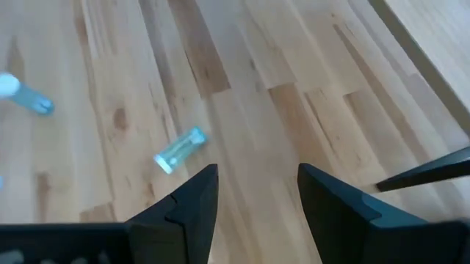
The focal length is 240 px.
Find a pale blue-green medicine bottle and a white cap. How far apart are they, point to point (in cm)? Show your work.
Pale blue-green medicine bottle: at (170, 158), depth ≈ 27.0 cm
White cap: at (10, 83), depth ≈ 26.3 cm
Offset in the image plane ≈ 19.6 cm
Depth offset = 27.0 - 26.3 = 0.7 cm
Total distance = √(offset in the image plane² + depth offset²) = √(19.6² + 0.7²) = 19.6 cm
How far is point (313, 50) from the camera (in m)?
0.343
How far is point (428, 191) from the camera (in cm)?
27.4
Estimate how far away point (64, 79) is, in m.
0.333
